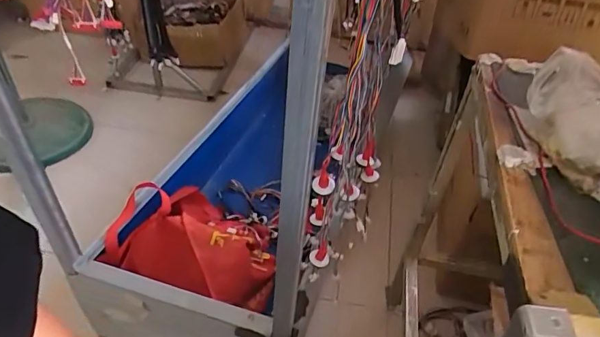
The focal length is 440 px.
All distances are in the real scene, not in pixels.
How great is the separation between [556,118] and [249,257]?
727mm

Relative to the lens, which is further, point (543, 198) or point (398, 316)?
point (398, 316)

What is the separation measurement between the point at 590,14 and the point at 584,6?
0.104ft

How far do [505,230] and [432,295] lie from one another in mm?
825

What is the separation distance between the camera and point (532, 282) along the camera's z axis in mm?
405

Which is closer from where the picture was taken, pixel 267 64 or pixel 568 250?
pixel 568 250

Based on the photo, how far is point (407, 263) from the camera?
44.03 inches

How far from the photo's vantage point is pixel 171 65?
70.21 inches

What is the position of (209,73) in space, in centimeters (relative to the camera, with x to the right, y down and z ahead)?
(-42.0, -44.3, 211.4)

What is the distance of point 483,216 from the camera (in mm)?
1090

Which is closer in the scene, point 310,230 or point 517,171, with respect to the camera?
point 517,171

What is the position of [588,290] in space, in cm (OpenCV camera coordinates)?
(27.2, 11.5, 39.4)

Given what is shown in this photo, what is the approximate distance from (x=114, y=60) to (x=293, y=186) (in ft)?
5.071

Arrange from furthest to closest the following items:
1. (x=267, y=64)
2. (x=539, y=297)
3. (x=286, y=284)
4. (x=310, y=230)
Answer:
(x=267, y=64) > (x=310, y=230) > (x=286, y=284) > (x=539, y=297)

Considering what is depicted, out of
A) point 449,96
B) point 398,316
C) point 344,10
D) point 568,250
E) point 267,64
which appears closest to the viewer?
point 568,250

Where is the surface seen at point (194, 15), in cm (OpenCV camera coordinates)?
(-47.8, -69.7, 208.0)

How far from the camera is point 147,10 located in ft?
5.029

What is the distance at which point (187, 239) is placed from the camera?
104.3cm

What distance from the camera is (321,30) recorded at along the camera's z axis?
0.381 meters

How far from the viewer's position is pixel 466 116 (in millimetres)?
799

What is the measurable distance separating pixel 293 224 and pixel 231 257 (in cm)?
50.0

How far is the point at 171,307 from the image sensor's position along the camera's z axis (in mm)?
861

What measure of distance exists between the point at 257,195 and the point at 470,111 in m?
0.783
